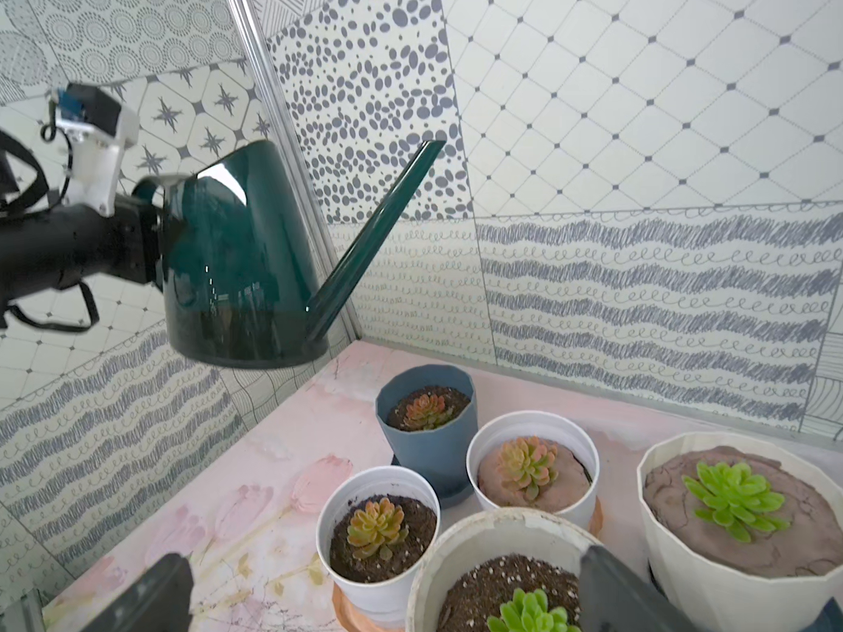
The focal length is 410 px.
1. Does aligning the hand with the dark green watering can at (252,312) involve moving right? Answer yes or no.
No
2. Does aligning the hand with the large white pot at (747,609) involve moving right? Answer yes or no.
Yes
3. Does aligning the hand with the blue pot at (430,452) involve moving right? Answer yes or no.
Yes
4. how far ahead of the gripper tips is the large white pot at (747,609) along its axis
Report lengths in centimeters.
About 12.7 centimeters along the axis.
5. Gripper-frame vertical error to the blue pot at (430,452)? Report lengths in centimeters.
It's 25.9 centimeters down.
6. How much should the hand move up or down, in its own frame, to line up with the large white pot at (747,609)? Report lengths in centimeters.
Go 21.7 centimeters down.
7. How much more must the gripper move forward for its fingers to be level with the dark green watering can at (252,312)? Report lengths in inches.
Approximately 9.2 inches.
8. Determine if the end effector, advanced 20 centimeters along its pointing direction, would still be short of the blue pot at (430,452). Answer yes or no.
Yes
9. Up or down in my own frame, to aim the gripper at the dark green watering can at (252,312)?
You'd move down.
